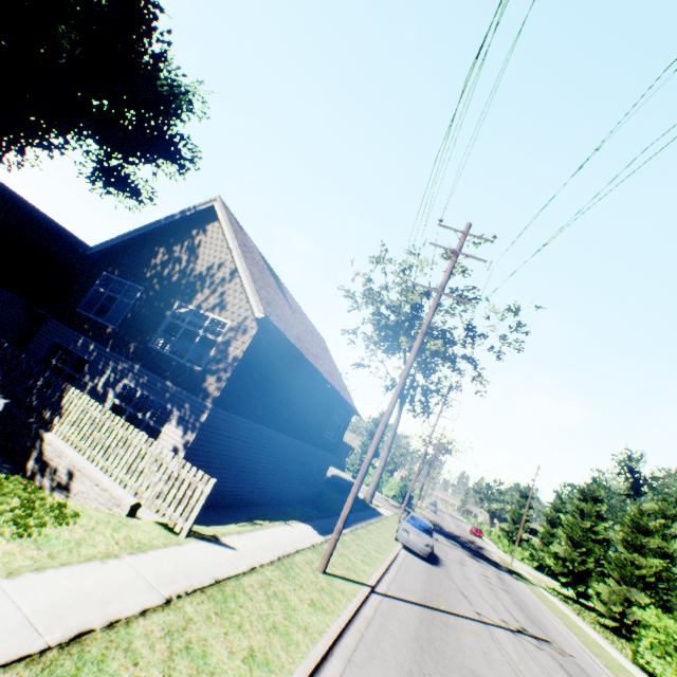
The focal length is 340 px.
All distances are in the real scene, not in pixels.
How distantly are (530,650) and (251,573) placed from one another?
11073 millimetres

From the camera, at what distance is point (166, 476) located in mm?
7875

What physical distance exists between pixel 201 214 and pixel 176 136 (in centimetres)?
1478

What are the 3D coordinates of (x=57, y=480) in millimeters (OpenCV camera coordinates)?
(-7039, 3566, 8484)

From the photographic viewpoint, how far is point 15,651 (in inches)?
128

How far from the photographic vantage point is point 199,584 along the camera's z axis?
18.9ft

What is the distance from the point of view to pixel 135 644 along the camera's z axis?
398 cm

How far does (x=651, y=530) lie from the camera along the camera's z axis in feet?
86.8

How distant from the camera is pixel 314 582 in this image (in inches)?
318

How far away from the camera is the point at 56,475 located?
8562 millimetres

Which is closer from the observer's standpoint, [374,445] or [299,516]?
[374,445]

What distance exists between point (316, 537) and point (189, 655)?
320 inches

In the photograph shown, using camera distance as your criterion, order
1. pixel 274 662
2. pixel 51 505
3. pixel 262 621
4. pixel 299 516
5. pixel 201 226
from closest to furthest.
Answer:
pixel 274 662
pixel 262 621
pixel 51 505
pixel 299 516
pixel 201 226

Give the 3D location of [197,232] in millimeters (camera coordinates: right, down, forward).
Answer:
(-6271, -4721, 15031)

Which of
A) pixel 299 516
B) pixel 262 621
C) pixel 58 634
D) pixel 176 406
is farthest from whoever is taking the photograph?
pixel 299 516

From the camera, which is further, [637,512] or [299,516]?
[637,512]

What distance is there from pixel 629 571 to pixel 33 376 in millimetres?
38789

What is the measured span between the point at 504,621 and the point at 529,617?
4821 mm

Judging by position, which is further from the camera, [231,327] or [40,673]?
[231,327]

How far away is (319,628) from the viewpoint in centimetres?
623

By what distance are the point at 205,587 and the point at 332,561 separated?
545 centimetres

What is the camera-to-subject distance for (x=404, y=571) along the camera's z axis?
44.3ft

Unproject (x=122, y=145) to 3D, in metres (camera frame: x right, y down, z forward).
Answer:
(-16.16, -14.42, 25.28)
